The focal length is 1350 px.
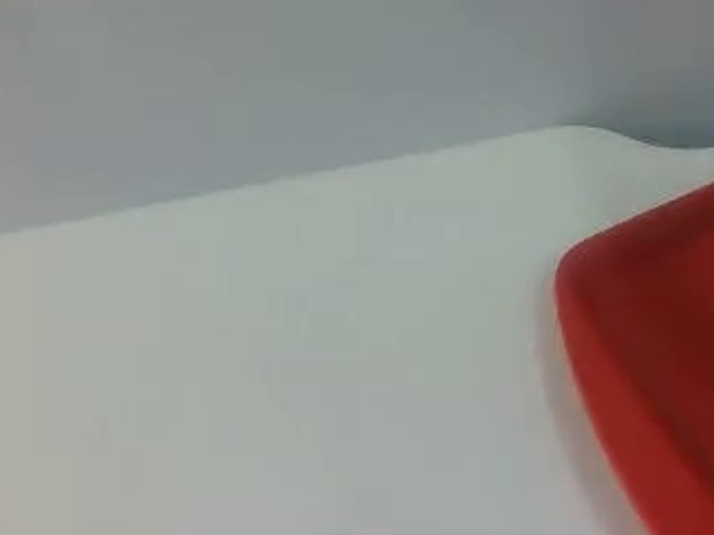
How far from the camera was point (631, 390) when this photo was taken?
1.475ft

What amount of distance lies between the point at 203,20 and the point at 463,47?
0.101 metres

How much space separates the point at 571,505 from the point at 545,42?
0.183 m

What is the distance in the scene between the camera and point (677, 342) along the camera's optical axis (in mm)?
480

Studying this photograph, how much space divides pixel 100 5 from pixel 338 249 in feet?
0.434

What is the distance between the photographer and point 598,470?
0.464 m

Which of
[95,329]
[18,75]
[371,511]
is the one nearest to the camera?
[371,511]

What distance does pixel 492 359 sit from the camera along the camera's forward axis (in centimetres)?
49.7

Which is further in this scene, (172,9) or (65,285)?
(65,285)

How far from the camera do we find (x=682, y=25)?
1.738 feet

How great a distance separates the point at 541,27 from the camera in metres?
0.519

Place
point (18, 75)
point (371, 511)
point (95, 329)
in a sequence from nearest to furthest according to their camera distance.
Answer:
1. point (371, 511)
2. point (18, 75)
3. point (95, 329)

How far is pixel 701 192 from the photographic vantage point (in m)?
0.512

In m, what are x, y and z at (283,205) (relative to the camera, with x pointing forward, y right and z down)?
(0.557, -0.030, -0.025)

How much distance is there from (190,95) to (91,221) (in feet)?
0.261

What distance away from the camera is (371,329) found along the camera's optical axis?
51.2 cm

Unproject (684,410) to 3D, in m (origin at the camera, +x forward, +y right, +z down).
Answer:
(0.454, 0.111, 0.049)

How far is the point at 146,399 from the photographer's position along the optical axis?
1.661 ft

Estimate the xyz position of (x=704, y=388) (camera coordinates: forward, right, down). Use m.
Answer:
(0.467, 0.121, 0.042)

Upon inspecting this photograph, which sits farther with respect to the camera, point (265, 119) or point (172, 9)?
point (265, 119)

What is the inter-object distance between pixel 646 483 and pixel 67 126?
254 mm

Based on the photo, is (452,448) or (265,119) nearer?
(452,448)

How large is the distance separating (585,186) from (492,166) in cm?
4.0
